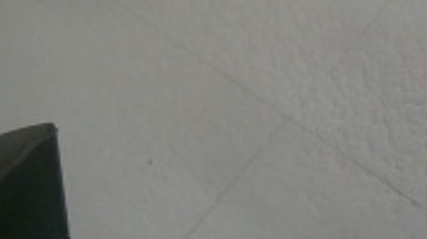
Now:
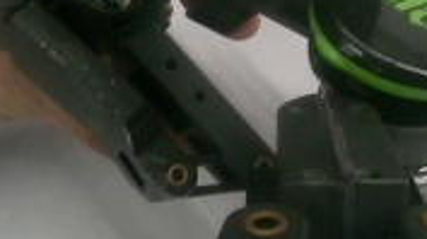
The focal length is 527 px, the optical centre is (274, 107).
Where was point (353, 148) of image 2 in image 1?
on the gripper
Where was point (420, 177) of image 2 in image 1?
out of view
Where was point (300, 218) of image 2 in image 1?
on the gripper
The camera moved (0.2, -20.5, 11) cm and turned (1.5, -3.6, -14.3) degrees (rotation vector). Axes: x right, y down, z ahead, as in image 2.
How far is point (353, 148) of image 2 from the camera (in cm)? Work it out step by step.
Same point in image 1: it moves with the camera, so can't triangulate
Estimated depth: about 7.8 cm
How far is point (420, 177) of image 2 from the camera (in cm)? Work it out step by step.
Same point in image 1: out of view, so can't triangulate
Estimated depth: about 10.6 cm
